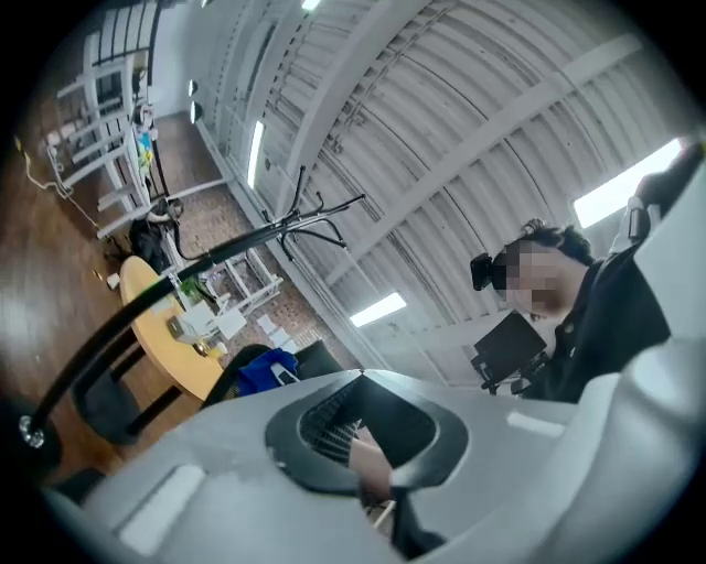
As for the surface at (414, 136) and the surface at (327, 336), the farther away is the surface at (327, 336).
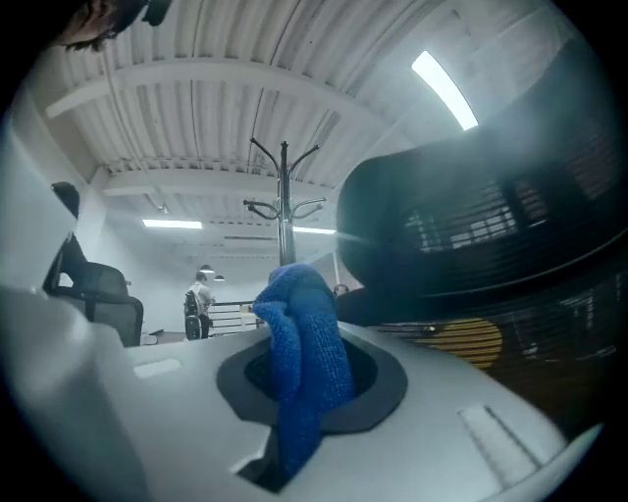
As for the surface at (365, 277) and the surface at (292, 254), the farther away is the surface at (292, 254).
